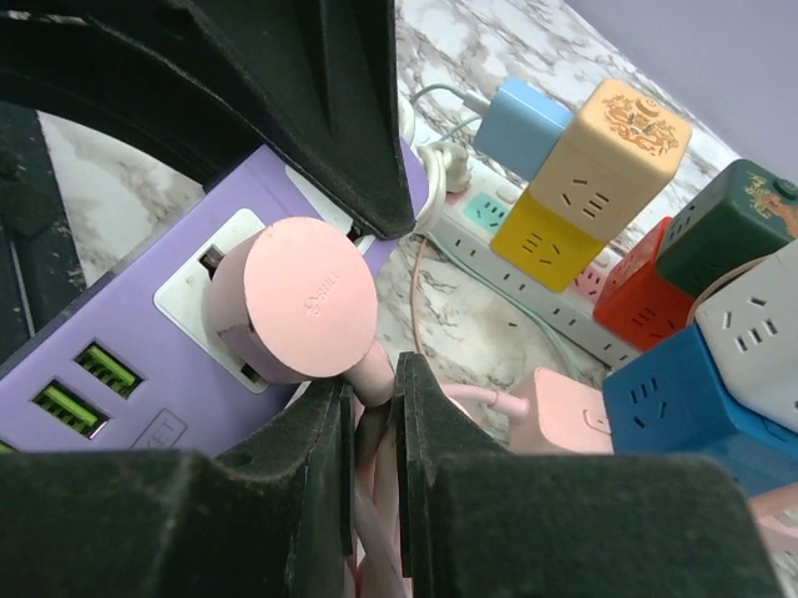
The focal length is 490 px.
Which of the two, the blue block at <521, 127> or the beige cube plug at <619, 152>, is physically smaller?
The blue block
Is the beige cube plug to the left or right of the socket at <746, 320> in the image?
Left
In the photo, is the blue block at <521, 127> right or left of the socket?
Left
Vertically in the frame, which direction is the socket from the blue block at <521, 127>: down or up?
Down
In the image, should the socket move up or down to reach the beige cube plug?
Up
